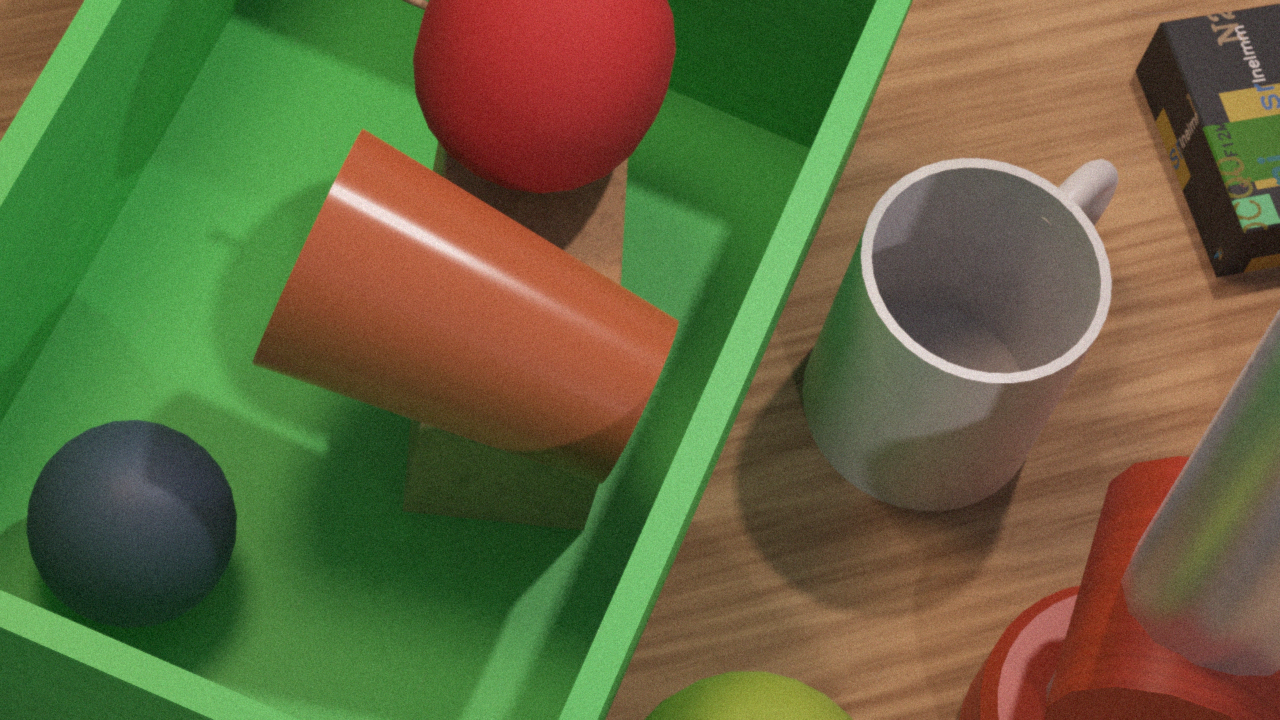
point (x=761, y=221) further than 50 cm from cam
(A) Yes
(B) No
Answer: (A) Yes
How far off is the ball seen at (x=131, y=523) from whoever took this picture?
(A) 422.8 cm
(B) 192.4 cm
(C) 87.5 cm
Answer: (C) 87.5 cm
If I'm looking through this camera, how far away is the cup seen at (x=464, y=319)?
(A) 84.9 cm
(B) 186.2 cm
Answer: (A) 84.9 cm
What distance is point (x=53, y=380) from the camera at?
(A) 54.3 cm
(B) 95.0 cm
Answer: (B) 95.0 cm
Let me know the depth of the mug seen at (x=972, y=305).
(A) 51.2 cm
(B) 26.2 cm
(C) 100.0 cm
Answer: (C) 100.0 cm
